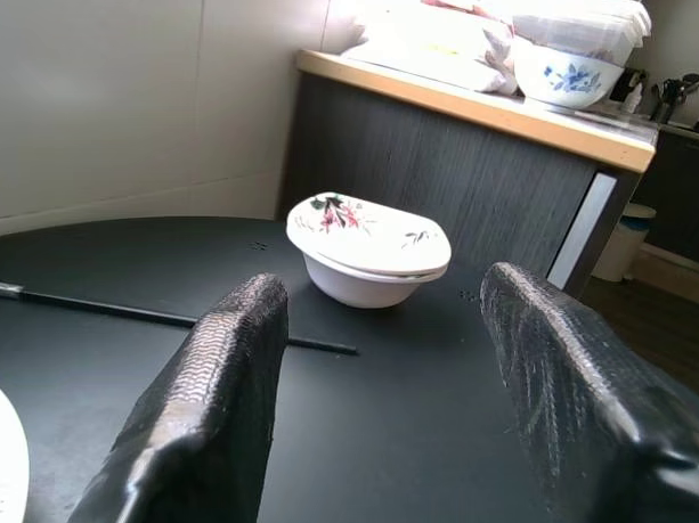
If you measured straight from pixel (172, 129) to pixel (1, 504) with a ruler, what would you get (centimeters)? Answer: ~40.0cm
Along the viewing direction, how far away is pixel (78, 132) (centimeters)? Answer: ~39.5cm
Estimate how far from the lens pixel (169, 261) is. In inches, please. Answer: ~15.2in
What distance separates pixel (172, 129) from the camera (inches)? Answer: ~19.0in
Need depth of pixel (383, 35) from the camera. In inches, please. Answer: ~25.2in
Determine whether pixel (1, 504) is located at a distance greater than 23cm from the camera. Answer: no
